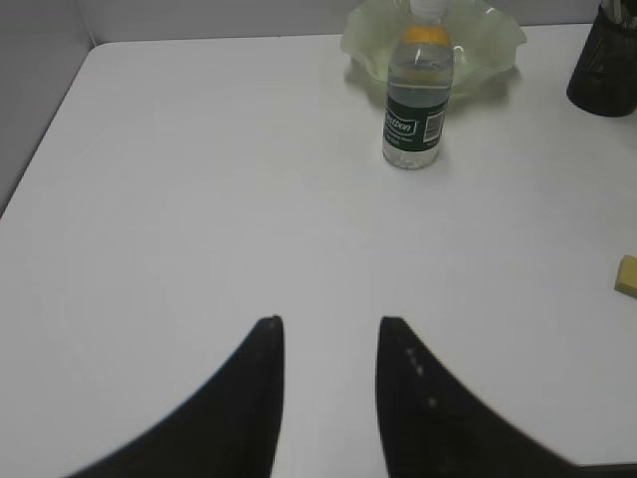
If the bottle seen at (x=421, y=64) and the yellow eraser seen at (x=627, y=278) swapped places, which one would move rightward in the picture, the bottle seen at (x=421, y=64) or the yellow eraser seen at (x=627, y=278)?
The bottle.
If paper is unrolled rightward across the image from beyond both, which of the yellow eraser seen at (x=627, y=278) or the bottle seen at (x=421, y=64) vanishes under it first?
The bottle.
